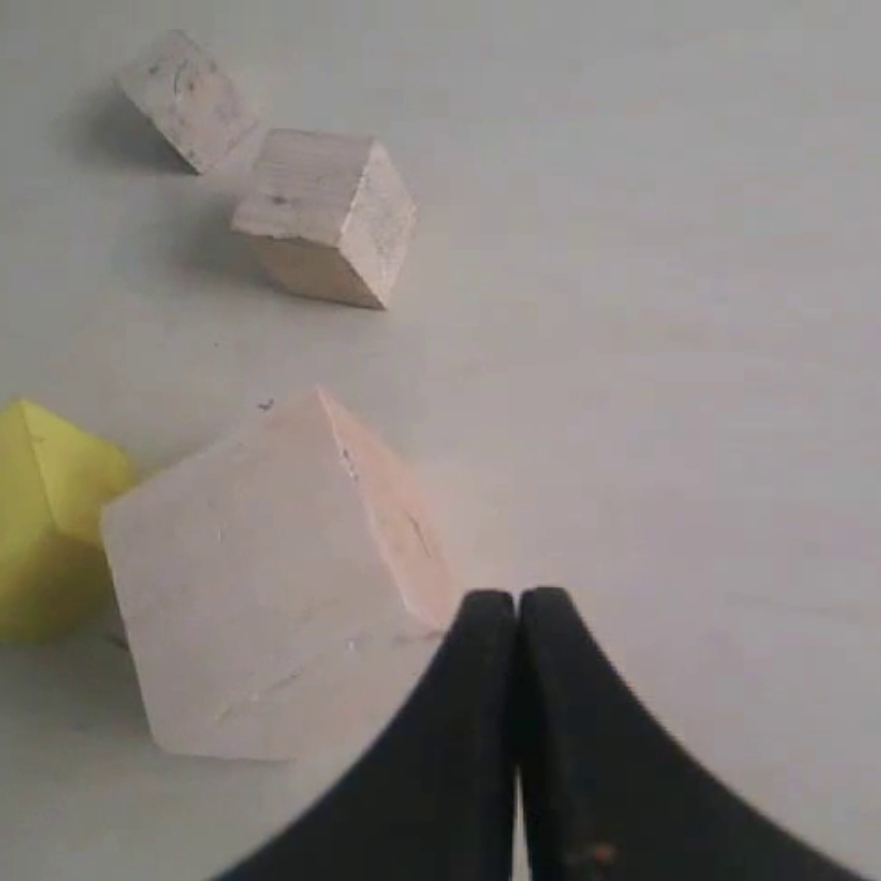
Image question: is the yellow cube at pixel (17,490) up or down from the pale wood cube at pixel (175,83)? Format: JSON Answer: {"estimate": "down"}
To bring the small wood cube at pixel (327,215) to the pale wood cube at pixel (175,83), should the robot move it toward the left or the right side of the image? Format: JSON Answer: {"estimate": "left"}
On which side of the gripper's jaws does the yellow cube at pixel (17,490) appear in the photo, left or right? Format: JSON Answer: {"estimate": "left"}
